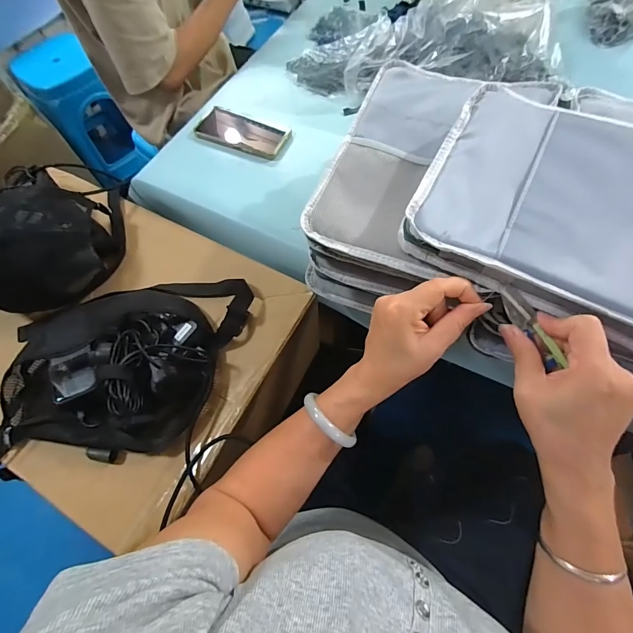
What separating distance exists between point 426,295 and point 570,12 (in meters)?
0.89

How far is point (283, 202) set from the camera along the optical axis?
1.940 ft

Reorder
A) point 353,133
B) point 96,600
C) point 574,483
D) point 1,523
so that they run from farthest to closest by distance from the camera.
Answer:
point 1,523, point 353,133, point 574,483, point 96,600

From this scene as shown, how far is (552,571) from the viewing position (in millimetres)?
292

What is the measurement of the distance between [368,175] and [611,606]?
0.43 metres

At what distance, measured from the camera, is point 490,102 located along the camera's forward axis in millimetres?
367

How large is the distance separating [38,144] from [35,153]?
0.121ft

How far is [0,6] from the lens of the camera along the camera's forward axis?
3.655ft

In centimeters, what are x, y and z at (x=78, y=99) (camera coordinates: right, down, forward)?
(-84.8, -77.4, 124.8)

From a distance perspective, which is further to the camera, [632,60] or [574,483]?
[632,60]

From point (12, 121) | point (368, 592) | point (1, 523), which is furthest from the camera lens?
point (1, 523)

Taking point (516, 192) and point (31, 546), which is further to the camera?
point (31, 546)

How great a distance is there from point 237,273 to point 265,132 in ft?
0.92

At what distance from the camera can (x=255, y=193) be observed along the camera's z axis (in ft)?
1.93

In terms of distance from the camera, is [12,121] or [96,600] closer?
[96,600]

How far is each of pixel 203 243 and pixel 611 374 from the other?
539 millimetres

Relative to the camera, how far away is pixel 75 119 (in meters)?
1.24

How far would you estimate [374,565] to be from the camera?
0.27 meters

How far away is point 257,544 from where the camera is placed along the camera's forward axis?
31.2 cm

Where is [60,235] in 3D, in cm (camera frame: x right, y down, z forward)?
(-36.8, -11.8, 51.1)

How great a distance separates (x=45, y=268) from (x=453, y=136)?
549 millimetres

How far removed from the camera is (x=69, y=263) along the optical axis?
0.53 m

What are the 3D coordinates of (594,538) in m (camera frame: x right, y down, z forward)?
(0.206, 0.164, 0.272)
